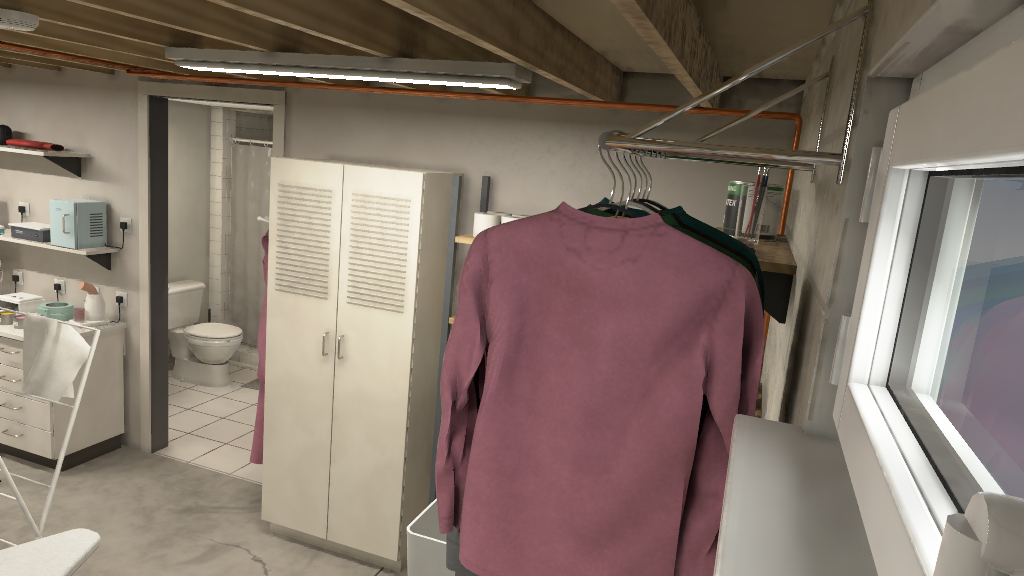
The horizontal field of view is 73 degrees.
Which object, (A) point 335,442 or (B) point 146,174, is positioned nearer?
(A) point 335,442

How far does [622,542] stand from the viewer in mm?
1088

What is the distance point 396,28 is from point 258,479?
2956 mm

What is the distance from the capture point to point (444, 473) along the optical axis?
1182mm

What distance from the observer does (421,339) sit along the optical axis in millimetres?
3041

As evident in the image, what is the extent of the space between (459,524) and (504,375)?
29.0 centimetres

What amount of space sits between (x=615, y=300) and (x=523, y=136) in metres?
2.170

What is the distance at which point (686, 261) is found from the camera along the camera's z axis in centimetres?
99.1

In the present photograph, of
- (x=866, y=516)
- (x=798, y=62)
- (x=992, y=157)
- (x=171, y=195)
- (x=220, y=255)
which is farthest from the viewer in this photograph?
(x=220, y=255)

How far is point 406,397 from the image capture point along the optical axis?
3.008 m

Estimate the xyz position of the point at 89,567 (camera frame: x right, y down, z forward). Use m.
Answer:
(-1.867, 1.235, 3.056)

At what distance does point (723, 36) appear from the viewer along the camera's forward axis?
6.516 ft

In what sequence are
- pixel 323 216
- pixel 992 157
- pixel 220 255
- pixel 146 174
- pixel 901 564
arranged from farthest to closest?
pixel 220 255
pixel 146 174
pixel 323 216
pixel 901 564
pixel 992 157

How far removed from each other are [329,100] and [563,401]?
2736 millimetres

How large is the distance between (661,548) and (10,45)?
2894 mm

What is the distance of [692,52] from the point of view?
1744mm

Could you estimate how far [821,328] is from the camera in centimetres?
82.0

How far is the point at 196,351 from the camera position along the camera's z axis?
17.170 feet

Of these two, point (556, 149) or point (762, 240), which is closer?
point (762, 240)

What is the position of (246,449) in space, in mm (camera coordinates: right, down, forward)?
(-1664, 1012, 4334)

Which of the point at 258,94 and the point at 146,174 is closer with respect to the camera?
the point at 258,94

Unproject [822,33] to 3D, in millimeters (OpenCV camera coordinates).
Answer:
(377, -309, 839)

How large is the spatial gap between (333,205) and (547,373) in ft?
6.943
